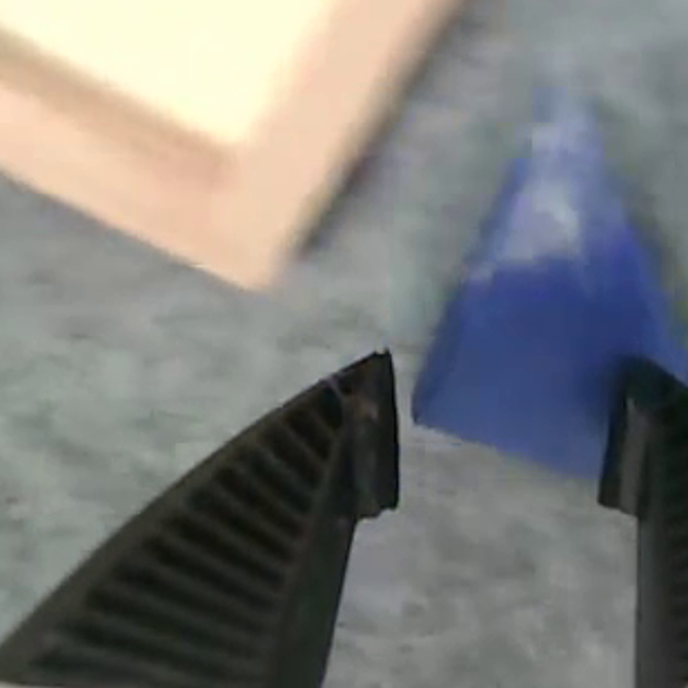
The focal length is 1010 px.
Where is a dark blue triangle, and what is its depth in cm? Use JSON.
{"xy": [557, 301], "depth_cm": 11.7}
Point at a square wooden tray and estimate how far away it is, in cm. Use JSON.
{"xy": [177, 52], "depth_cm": 10.6}
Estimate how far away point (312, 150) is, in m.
0.106
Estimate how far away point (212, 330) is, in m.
0.125
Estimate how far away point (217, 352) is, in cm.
12.7
